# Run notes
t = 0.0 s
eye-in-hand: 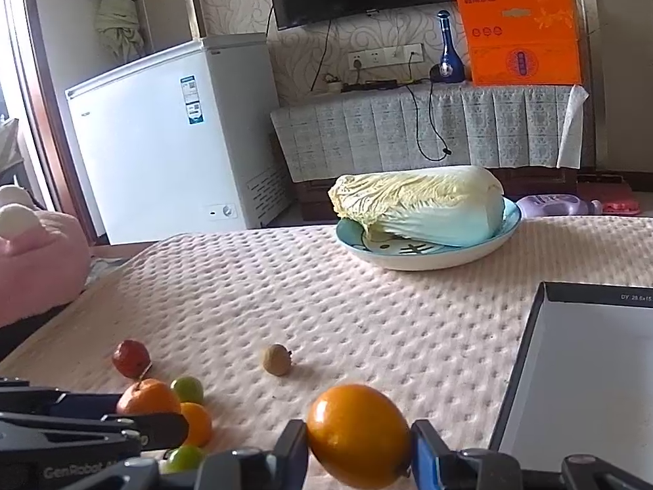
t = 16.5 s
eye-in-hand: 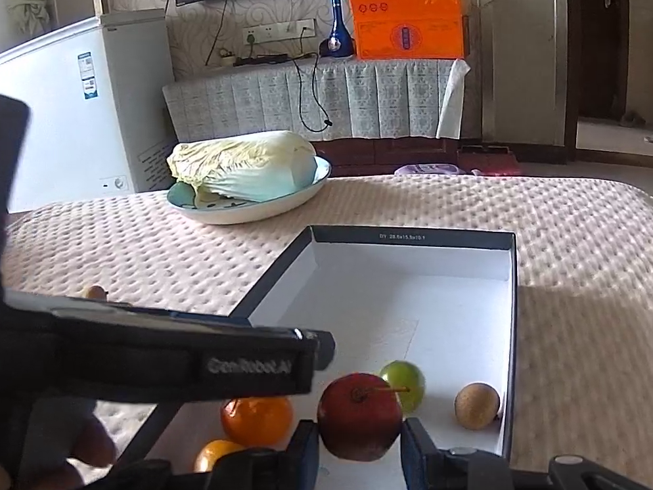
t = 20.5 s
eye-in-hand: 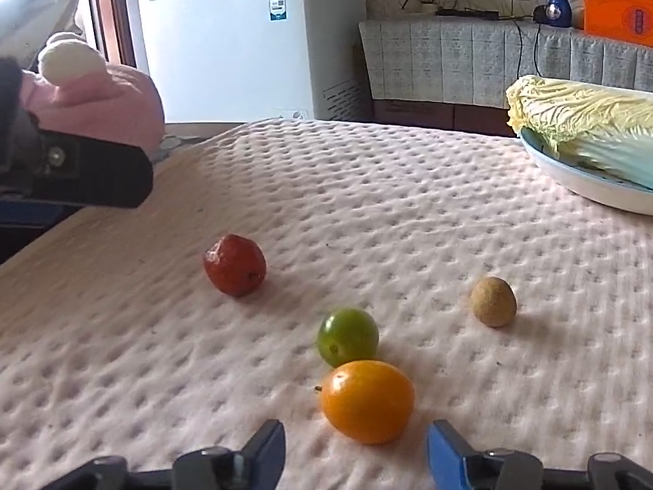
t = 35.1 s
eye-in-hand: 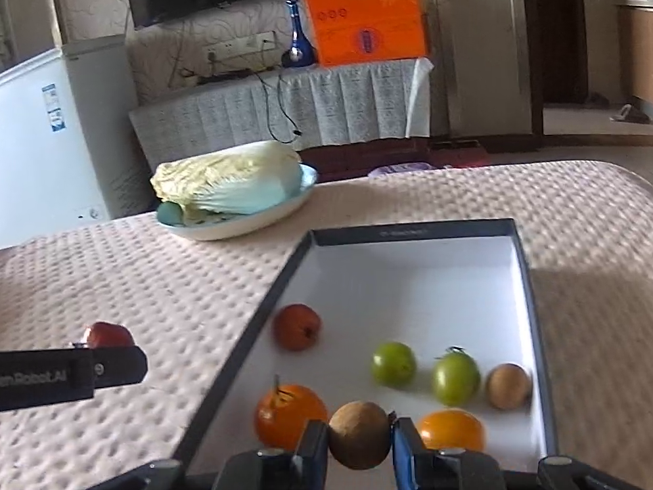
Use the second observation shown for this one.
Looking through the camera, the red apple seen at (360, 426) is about 13.4 centimeters away.
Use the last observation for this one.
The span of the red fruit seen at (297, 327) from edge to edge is 3.4 centimeters.
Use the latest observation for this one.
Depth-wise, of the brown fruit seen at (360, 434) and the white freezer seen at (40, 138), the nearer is the brown fruit.
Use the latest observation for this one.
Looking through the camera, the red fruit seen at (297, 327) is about 32.0 centimeters away.
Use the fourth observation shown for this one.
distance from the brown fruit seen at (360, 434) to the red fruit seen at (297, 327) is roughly 20.1 centimeters
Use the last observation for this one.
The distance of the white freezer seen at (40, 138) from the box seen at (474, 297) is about 192.7 centimeters.
